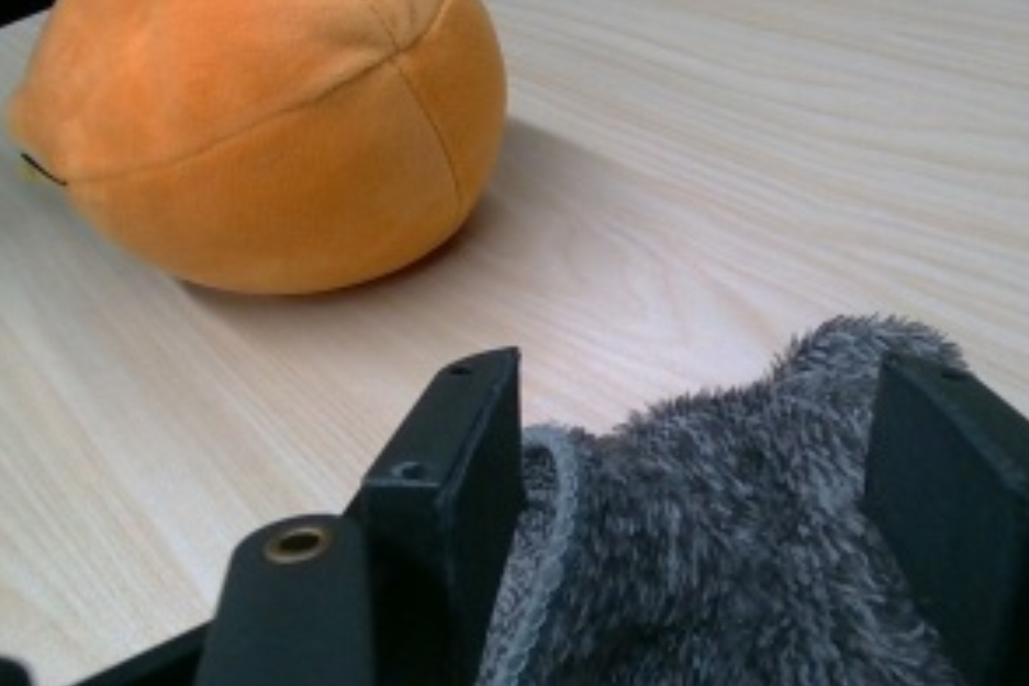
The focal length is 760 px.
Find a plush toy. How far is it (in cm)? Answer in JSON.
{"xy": [253, 110], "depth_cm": 18.6}
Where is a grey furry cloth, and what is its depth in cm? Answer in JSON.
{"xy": [712, 638], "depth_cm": 9.9}
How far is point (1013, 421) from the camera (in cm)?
8.0
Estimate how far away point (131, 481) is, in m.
0.20
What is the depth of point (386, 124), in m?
0.20
